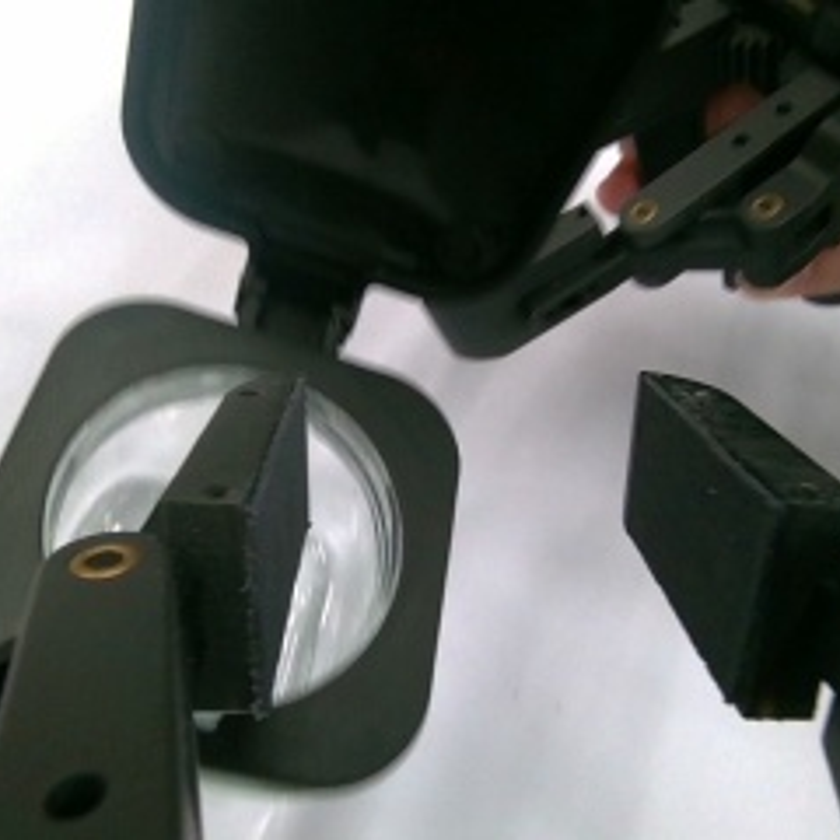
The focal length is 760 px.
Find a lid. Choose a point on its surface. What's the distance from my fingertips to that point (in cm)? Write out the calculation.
Where the fingertips would meet: at (463, 433), depth ≈ 11.2 cm
Lid: at (372, 131), depth ≈ 12.0 cm
Forward = object depth − fingertip depth = 12.0 − 11.2 = 0.8 cm
Right of the fingertips ≈ -1.4 cm
Down from the fingertips ≈ -4.8 cm
Distance = √(forward² + right² + down²) = √(0.8² + (-1.4)² + (-4.8)²) = 5.1 cm
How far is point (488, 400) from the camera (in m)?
0.253
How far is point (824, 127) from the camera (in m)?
0.138
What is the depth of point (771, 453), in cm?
8.1
